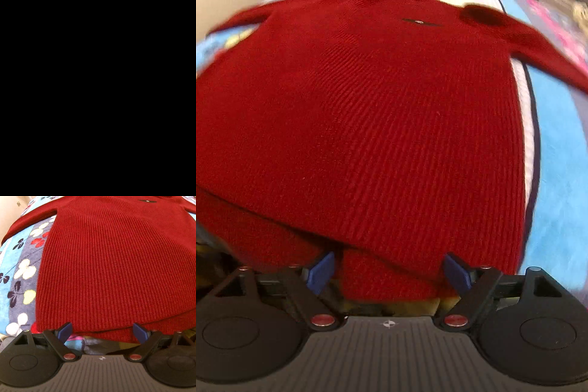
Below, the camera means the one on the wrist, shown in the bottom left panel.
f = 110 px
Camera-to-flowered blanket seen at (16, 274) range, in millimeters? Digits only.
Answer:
228
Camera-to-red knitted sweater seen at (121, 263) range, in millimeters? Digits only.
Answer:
185
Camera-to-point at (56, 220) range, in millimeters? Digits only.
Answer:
255
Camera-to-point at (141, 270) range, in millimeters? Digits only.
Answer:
176
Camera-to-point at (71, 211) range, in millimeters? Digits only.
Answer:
262
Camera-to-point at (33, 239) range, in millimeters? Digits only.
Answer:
266
